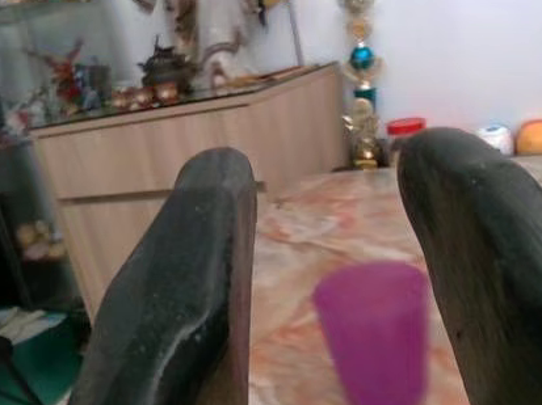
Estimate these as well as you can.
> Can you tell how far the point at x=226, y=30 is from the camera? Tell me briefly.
The z-distance from the camera to the point at x=226, y=30 is 131.4 cm.
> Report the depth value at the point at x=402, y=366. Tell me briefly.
Looking through the camera, the point at x=402, y=366 is about 31.9 cm away.
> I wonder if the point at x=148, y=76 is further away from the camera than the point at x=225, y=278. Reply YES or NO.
YES
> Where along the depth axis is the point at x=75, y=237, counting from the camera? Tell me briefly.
In camera coordinates, the point at x=75, y=237 has a depth of 130.0 cm.
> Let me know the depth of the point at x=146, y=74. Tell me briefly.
The z-distance from the camera to the point at x=146, y=74 is 114.9 cm.
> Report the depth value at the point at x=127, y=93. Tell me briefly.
Measured from the camera, the point at x=127, y=93 is 116.7 cm away.
